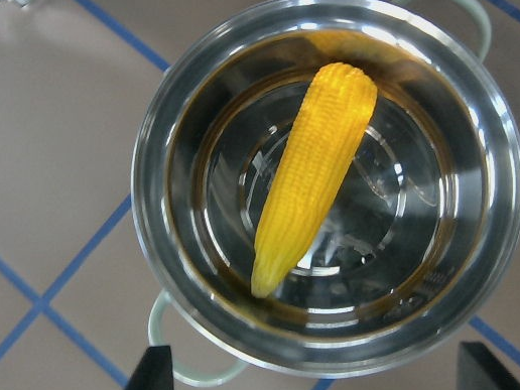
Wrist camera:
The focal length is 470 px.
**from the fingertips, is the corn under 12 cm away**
nope

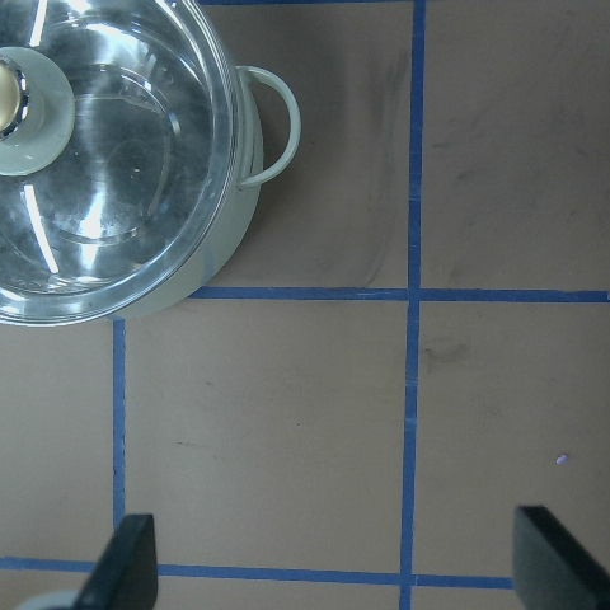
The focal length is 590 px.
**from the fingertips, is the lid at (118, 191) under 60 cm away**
yep

